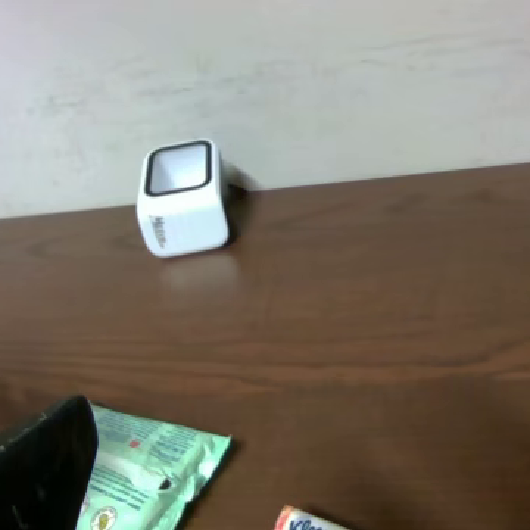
<question>Suppose a depth sensor read the packet near (156, 461) as exactly as far away as the white box-shaped barcode scanner, and the reading for the white box-shaped barcode scanner was accurate. Was the reading for the packet near (156, 461) too high or too low?</question>
<answer>too high</answer>
<question>Pulled directly away from the camera, would the white box-shaped barcode scanner lead the way ahead of the packet near (156, 461)?</question>
<answer>yes</answer>
